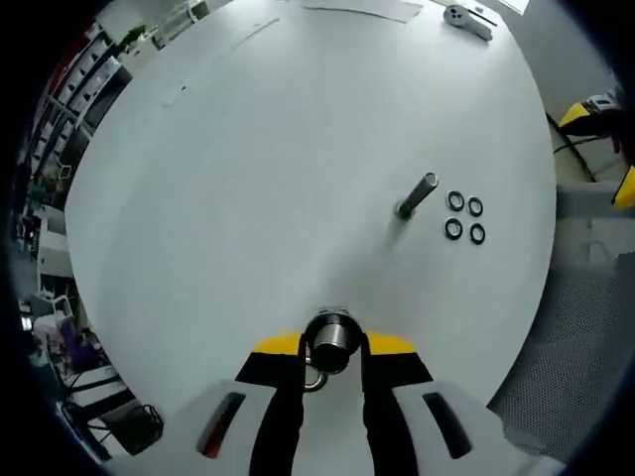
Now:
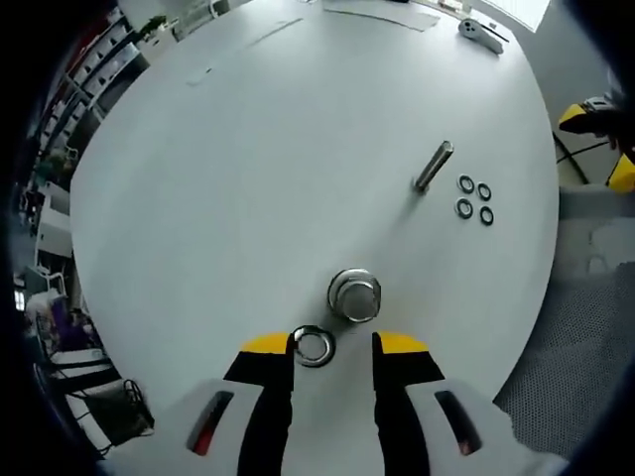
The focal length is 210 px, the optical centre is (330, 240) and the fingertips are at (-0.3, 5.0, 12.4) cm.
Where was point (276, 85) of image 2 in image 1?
[256, 95]
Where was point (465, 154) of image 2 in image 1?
[453, 167]
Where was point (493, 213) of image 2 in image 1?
[485, 230]
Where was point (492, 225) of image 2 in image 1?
[484, 243]
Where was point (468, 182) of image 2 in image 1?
[458, 198]
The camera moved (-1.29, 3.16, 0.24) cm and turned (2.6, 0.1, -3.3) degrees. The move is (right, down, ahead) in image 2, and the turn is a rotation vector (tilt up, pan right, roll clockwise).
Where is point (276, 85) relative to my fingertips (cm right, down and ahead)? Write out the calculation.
In image 1: (256, 95)
Lens distortion: too large to triangulate
Estimated depth ≈ 20.6 cm
Right of the camera ≈ -6.8 cm
Down from the camera ≈ -19.6 cm
Offset = (right, down, depth) - fingertips = (-6.8, -19.6, 20.6) - (-0.3, 5.0, 12.4) = (-6.5, -24.6, 8.2) cm
Between the fingers? no
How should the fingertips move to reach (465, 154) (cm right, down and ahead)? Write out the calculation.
In image 1: (453, 167)
Lens distortion: too large to triangulate
Estimated depth ≈ 17.3 cm
Right of the camera ≈ 14.2 cm
Down from the camera ≈ -9.1 cm
Offset = (right, down, depth) - fingertips = (14.2, -9.1, 17.3) - (-0.3, 5.0, 12.4) = (14.5, -14.1, 4.9) cm
Between the fingers? no
